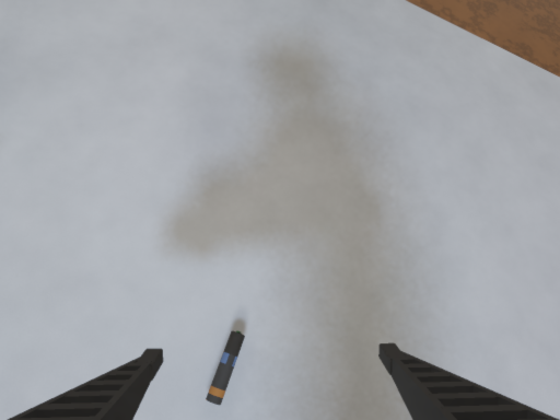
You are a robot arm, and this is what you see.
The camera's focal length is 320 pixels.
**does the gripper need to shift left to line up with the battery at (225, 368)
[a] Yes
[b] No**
a

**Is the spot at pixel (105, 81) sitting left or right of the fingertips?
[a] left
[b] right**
a

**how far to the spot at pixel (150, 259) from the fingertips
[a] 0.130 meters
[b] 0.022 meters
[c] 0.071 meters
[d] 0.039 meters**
a

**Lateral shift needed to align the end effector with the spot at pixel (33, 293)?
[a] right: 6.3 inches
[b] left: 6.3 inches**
b

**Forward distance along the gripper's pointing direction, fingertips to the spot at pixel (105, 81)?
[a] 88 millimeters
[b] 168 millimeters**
b

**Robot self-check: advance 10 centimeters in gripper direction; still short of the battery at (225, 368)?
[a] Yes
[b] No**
b

